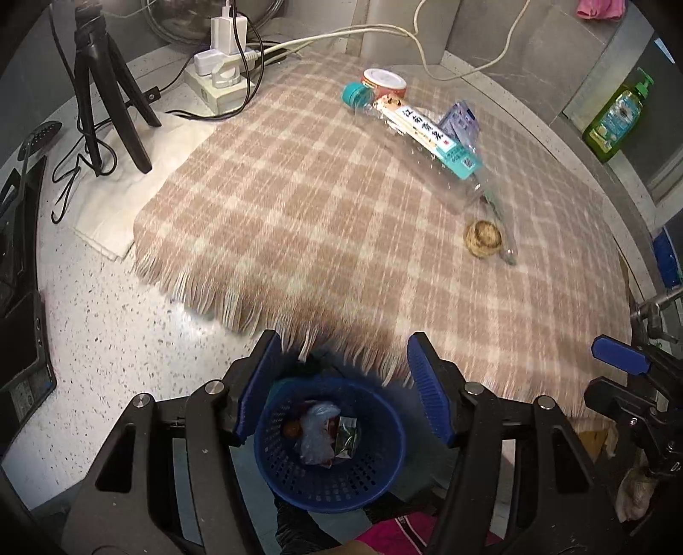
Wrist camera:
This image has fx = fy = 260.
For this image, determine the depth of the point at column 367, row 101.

about 9.7 in

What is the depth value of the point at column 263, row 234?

about 7.4 in

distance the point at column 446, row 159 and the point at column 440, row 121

about 5.5 in

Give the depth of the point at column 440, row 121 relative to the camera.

about 11.4 in

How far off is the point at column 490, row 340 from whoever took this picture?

about 6.9 in

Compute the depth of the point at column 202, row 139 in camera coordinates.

about 8.7 in

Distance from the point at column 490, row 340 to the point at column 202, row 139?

about 12.8 in

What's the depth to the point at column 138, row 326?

about 5.8 in

